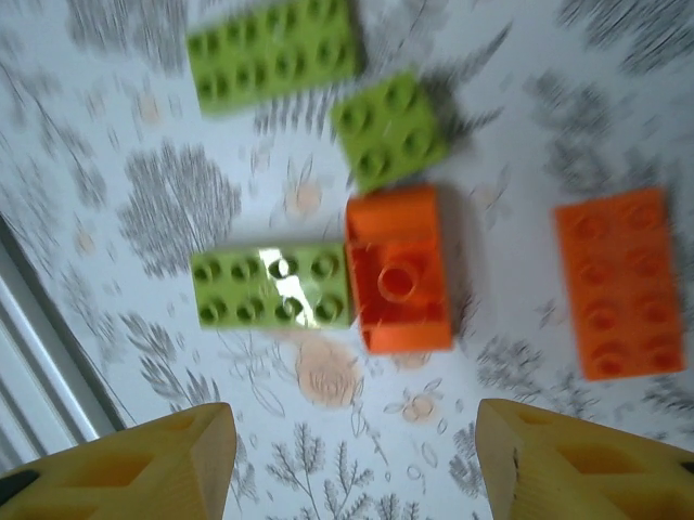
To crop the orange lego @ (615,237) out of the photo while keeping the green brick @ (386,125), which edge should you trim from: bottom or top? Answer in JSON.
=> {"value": "bottom"}
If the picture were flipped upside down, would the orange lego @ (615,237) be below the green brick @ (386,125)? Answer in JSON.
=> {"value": "no"}
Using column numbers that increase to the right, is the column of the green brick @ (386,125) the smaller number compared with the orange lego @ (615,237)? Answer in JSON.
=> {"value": "yes"}
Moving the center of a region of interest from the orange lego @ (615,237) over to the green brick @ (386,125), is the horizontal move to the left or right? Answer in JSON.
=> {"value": "left"}
